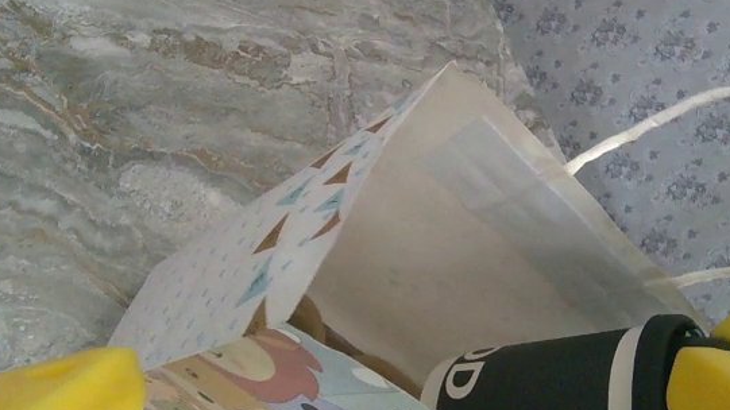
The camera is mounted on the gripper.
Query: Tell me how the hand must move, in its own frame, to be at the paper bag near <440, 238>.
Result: 1.8 centimeters right, then 6.7 centimeters down, then 15.4 centimeters forward
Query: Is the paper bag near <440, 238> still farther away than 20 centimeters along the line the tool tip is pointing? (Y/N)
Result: N
